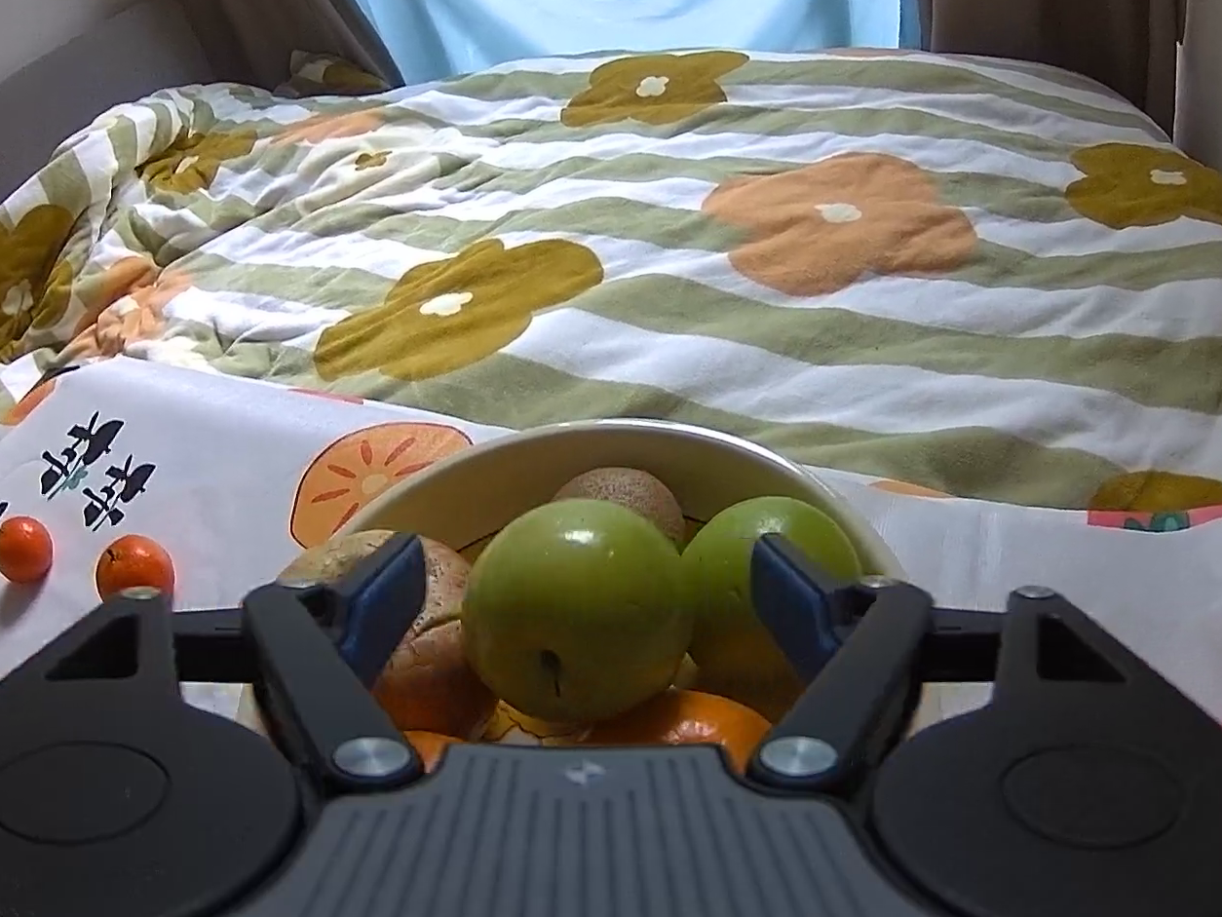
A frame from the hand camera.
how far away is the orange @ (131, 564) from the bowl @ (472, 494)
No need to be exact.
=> 157 mm
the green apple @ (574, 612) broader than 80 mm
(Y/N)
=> N
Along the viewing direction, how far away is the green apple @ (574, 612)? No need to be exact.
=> 150 mm
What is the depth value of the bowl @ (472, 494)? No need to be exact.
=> 255 mm
